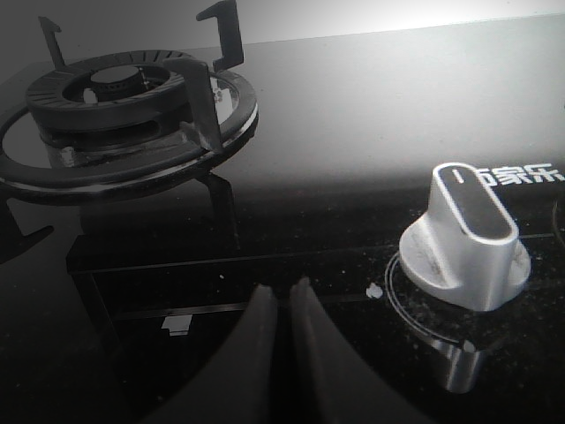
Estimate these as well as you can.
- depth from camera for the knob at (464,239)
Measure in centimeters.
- About 12.8 centimeters
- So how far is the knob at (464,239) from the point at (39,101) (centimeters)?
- About 28.2 centimeters
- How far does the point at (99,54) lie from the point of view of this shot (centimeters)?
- About 55.5 centimeters
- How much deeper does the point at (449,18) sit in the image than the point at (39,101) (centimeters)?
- About 28.1 centimeters
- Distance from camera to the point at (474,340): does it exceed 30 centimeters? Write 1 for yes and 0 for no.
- 0
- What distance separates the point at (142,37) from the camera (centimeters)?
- About 54.8 centimeters
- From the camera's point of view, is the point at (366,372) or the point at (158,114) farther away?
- The point at (158,114)
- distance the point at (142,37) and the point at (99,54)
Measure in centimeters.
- About 6.0 centimeters
